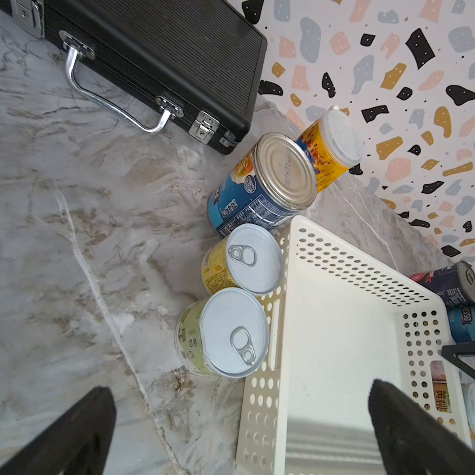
does the gripper need to shift left to line up with the basket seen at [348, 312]
no
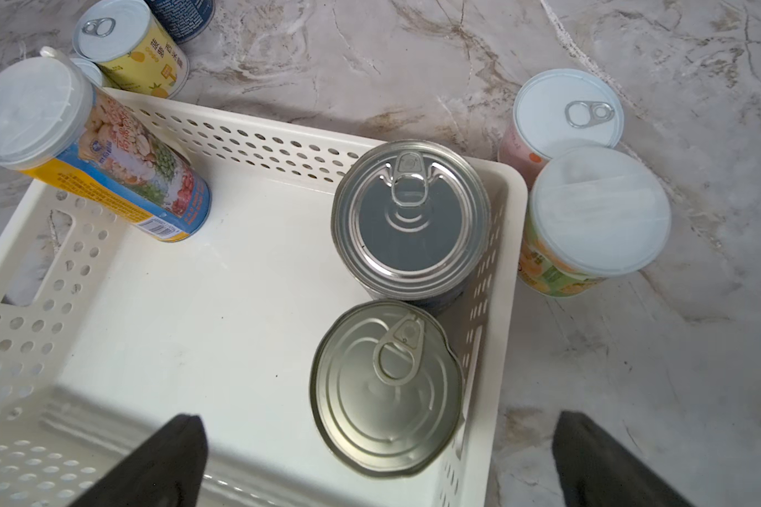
does the gripper need to shift left to line up with the pale-lidded yellow can seen at [119, 35]
yes
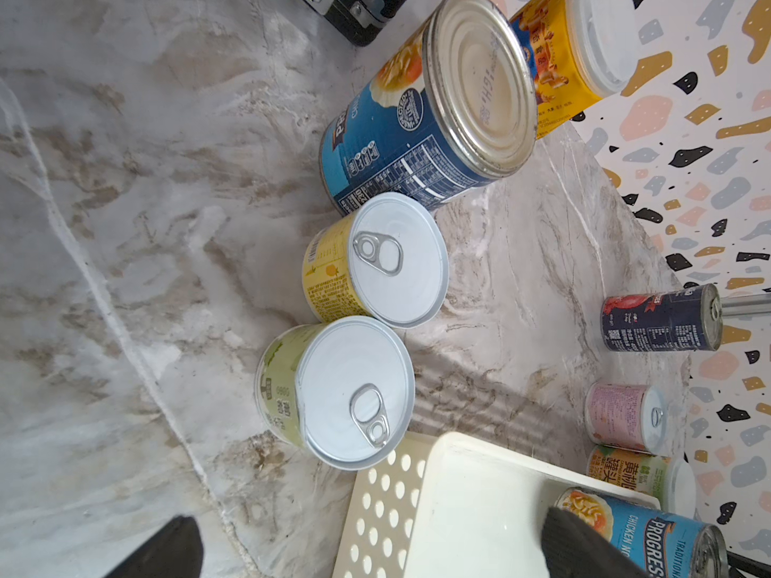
does the gripper need to shift left to line up with the pink can
no
